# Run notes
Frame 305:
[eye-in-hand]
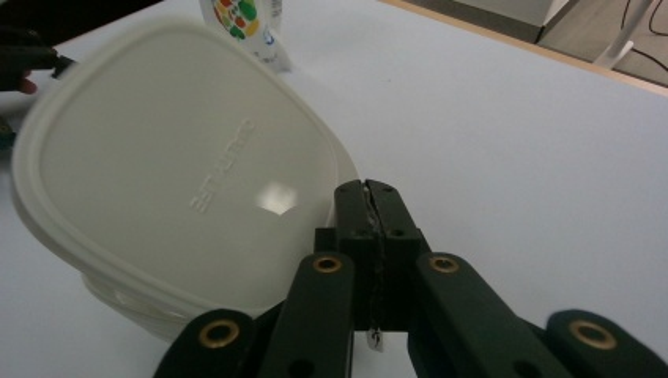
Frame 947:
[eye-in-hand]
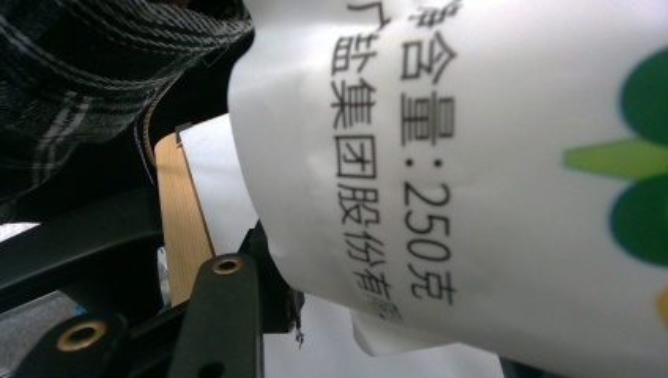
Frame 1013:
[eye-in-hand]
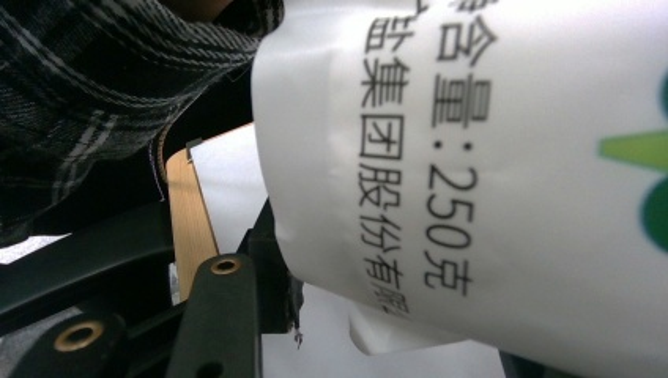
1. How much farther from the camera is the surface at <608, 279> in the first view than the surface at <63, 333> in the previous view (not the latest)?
145 millimeters
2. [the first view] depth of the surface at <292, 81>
341 millimeters
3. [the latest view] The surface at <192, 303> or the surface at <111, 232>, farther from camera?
the surface at <111, 232>
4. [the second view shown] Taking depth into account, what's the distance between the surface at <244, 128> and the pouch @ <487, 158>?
45 millimeters
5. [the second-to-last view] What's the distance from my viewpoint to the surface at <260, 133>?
67 millimeters
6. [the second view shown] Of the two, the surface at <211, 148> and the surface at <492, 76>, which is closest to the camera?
the surface at <492, 76>
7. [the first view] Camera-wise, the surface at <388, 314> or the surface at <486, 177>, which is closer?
the surface at <388, 314>
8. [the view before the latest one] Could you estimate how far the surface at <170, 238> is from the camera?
281 millimeters
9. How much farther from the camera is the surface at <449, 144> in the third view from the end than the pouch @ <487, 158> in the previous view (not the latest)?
233 millimeters
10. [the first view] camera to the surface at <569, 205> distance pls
239 millimeters
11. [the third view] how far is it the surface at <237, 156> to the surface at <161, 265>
128 millimeters
